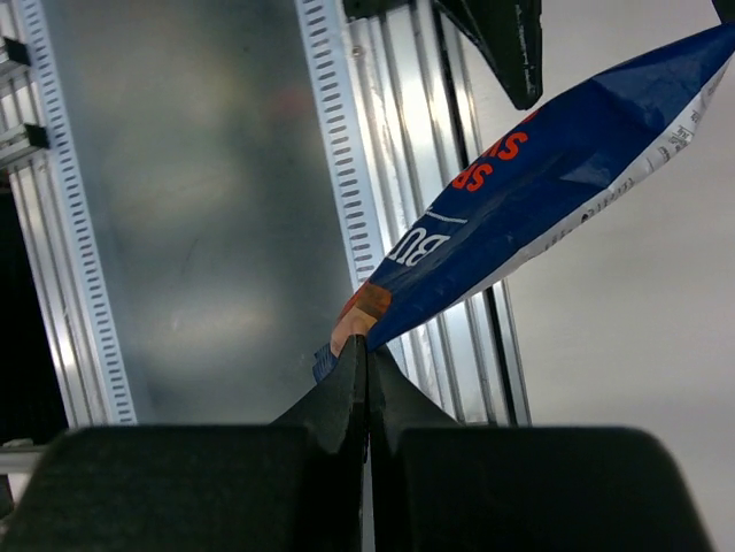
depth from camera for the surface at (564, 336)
41.1cm
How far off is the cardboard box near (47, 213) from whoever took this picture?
I can't see the cardboard box here.
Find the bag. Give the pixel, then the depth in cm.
(540, 184), 15.1cm
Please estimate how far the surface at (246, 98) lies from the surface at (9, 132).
33.4cm
